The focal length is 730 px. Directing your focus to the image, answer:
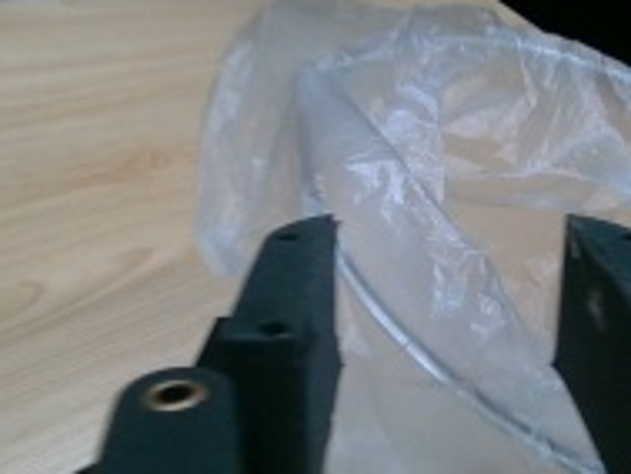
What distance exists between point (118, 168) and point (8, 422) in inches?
6.04

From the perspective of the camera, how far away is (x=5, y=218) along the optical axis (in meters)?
0.338

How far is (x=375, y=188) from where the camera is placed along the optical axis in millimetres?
154

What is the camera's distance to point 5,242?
12.91 inches

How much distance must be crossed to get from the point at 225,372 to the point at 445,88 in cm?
15.3

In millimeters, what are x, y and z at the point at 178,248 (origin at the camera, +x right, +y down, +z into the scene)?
(-64, 6, 350)

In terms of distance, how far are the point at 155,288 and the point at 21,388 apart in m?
0.072

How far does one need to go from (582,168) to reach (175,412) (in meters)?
0.190

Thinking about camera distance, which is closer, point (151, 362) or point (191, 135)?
point (151, 362)

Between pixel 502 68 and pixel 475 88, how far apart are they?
0.013m

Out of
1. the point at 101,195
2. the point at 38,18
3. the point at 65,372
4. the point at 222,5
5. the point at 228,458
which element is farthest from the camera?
the point at 222,5

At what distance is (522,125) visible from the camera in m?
0.224

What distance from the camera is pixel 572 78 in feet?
0.746

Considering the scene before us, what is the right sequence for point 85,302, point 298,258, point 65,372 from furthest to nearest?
point 85,302, point 65,372, point 298,258

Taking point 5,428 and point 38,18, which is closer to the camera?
point 5,428

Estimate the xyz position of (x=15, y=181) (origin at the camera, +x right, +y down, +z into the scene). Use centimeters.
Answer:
(-14.3, -2.6, 35.7)

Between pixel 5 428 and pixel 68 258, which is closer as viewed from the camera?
pixel 5 428

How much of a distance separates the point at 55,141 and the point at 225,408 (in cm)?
34.8

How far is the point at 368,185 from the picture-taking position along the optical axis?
0.154 metres

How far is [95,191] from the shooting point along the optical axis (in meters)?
0.365

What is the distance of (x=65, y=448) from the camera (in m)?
0.265

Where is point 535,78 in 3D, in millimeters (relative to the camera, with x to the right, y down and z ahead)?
(70, -51, 225)

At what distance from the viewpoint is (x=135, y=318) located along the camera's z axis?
31.4cm
